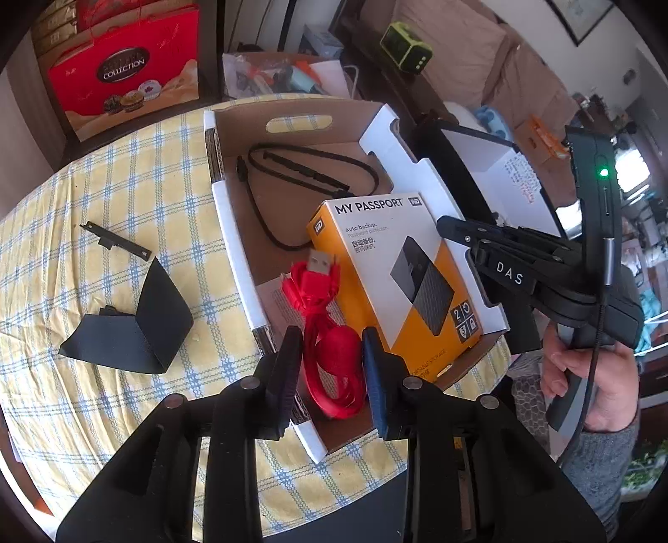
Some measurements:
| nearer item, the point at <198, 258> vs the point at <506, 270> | The point at <506, 270>. |
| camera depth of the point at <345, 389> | 0.111 meters. |
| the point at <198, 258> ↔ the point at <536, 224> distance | 0.578 meters. |
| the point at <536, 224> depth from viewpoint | 0.404 meters. |
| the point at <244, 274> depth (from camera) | 0.129 meters. |
